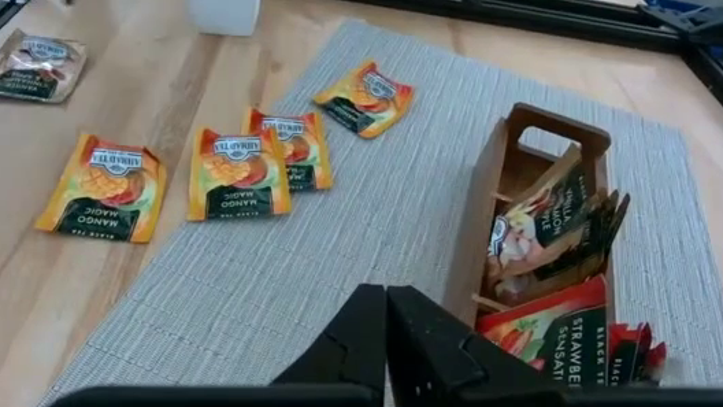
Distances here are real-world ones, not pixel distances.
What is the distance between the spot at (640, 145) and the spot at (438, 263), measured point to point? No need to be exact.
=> 263 mm
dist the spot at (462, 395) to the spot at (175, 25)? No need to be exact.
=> 452 mm
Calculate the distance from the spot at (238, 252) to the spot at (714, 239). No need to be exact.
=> 364 mm
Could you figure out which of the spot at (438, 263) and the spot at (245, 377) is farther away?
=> the spot at (438, 263)
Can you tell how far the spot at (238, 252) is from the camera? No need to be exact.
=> 270 mm
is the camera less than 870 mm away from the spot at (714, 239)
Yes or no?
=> yes
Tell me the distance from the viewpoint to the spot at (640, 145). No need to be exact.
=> 425 mm
